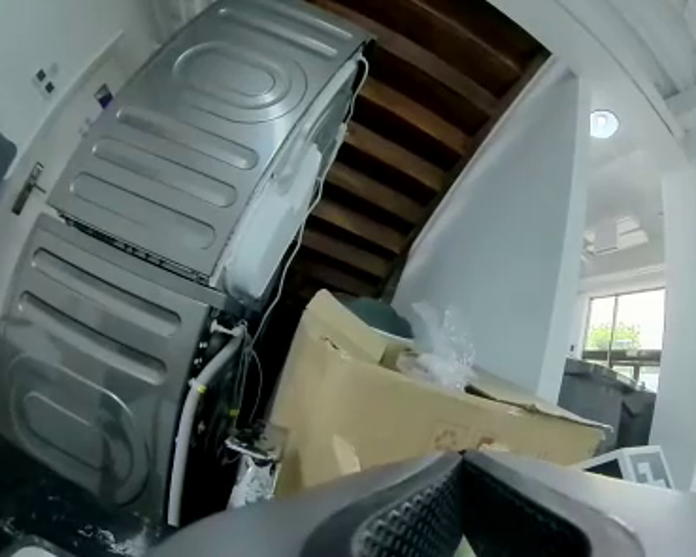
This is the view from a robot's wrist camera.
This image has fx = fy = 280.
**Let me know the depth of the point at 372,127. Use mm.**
Its depth is about 1650 millimetres.

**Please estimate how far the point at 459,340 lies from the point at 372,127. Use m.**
They're about 1.542 metres apart.

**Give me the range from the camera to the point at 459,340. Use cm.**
Its depth is about 48.9 centimetres.

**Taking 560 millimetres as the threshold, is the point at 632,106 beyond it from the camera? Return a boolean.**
true

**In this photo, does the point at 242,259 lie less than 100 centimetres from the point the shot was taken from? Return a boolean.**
true

